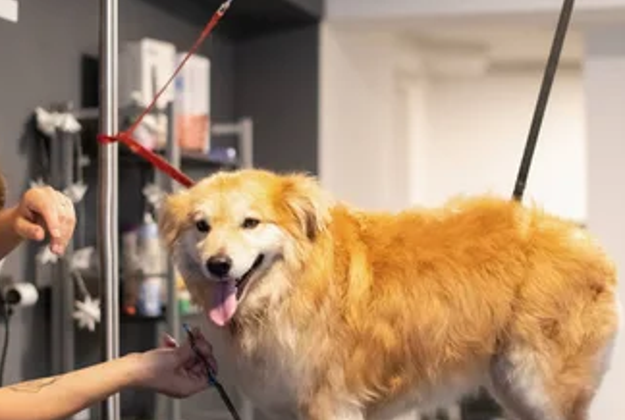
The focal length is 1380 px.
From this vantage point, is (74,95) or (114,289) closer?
(114,289)

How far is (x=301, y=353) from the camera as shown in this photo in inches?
81.4

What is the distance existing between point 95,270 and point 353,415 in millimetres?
1784

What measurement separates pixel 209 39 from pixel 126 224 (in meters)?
1.24

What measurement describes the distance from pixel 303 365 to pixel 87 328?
1.87 metres

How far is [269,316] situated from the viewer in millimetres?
2054

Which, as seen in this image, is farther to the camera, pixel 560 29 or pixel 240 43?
pixel 240 43

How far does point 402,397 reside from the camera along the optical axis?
84.9 inches

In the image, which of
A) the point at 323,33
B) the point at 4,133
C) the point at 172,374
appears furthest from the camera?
the point at 323,33

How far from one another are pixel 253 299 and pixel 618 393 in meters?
3.77

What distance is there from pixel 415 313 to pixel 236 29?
3380 mm

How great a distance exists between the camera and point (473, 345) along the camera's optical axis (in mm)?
2146

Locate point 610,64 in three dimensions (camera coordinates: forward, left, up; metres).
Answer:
(5.55, -1.20, 0.59)

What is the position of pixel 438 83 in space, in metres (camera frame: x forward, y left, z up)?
(8.48, -0.78, 0.78)

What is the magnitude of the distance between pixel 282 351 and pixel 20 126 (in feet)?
6.19

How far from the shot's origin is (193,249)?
6.86 ft

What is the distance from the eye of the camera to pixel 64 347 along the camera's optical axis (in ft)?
12.2

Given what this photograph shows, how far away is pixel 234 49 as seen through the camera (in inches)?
214

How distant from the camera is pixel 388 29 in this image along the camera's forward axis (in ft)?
18.0

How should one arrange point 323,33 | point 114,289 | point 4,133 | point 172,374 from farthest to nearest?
point 323,33
point 4,133
point 114,289
point 172,374

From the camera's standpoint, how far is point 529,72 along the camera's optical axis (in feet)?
27.2

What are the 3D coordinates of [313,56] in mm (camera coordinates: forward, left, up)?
(5283, -4, 585)

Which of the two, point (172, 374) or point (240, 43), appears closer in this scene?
point (172, 374)
